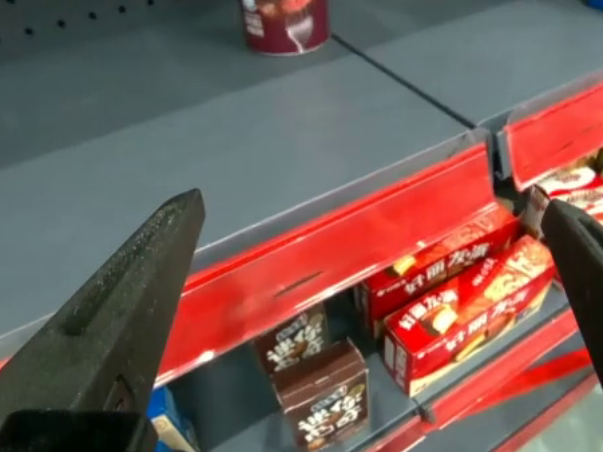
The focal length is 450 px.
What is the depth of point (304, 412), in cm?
45.0
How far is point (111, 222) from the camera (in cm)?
22.8
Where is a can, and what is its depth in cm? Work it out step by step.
Location: (286, 15)
Endpoints: (244, 21), (328, 21)
Span in pixels = 328 - 244 = 84 px
Actual span ≈ 6.1 cm
Distance from the camera = focal length * actual span / span in pixels = 450 * 6.1 / 84 = 32.7 cm
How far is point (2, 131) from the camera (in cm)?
29.3
